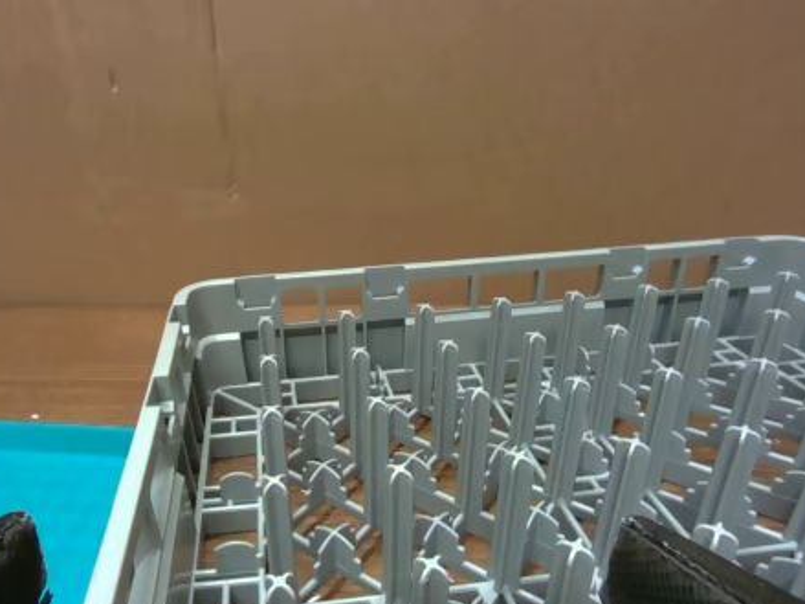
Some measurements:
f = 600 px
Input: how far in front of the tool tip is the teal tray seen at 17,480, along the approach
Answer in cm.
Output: ~24.3 cm.
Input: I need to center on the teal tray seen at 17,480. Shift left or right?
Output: Left.
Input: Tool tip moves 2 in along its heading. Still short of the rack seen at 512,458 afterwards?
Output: Yes.
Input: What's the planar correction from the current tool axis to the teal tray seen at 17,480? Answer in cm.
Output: Left 20.5 cm; down 18.4 cm.
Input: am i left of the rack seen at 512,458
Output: Yes.
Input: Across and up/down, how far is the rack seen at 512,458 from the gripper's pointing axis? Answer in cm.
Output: Right 7.9 cm; down 8.3 cm.
